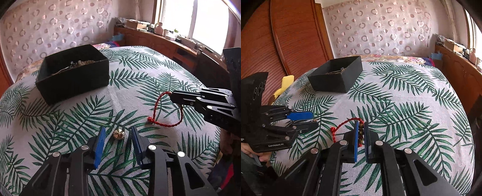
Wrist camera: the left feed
- Looking at this photo, is the point at (139, 178) or the black box at (74, 72) farther from where the picture was taken? Answer in JSON.
- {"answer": "black box at (74, 72)"}
- I'd like the distance from the camera to the point at (121, 143). Use inches. Answer in JSON.
- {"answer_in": 5}
- How far is the gold ornament at (119, 134) from where the picture was taken in inches? Answer in JSON.
- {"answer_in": 5}
- How far is it from the black box at (74, 72) over to the gold ornament at (119, 134) in inches? Answer in JSON.
- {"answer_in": 4}
- Compute the depth of the bed at (134, 92) in camera coordinates. Use inches. Answer in JSON.
- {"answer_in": 7}
- Camera distance of the point at (90, 117) in inches? Answer in JSON.
- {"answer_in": 6}
- distance from camera to the point at (64, 108) in inches? Answer in JSON.
- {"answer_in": 6}
- Give me the depth of the point at (126, 83). Use inches. Answer in JSON.
- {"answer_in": 8}
